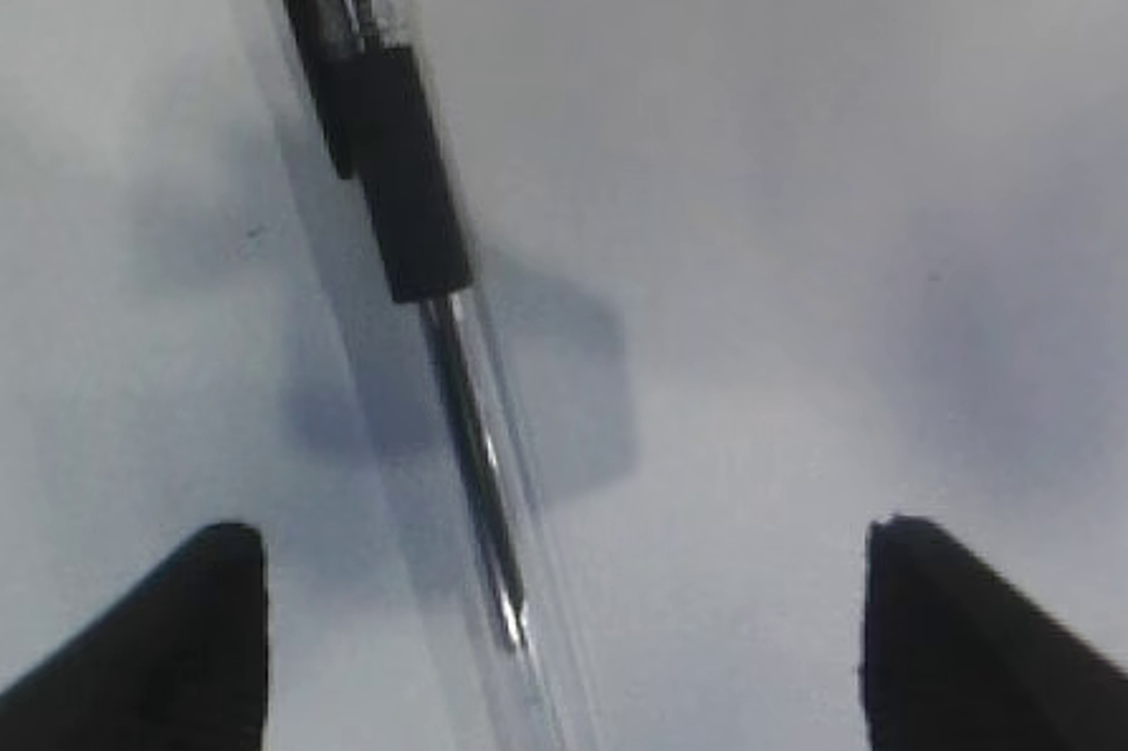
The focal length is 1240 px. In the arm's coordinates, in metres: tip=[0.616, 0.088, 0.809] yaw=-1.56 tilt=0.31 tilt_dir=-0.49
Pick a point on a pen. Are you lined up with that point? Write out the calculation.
Pen: at (418, 297)
Where the gripper would land: (520, 502)
Gap right in the image: about -0.013 m
Gap up in the image: about 0.026 m
Image right, in the arm's axes = (cos(yaw), sin(yaw)) = (cos(-1.56), sin(-1.56)) = (0.011, -1.000)
Image up, in the arm's axes = (-sin(yaw), cos(yaw)) = (1.000, 0.011)
Move = gap right * image right + gap up * image up = -0.013 * (0.011, -1.000) + 0.026 * (1.000, 0.011) = (0.026, 0.013) m
New position = tip + move = (0.616, 0.088) + (0.026, 0.013) = (0.642, 0.101) m
Distance to move = sqrt(0.026^2 + 0.013^2) = 0.029 m
Lined up (within 0.02 m)? 0.029 >= 0.02, so no
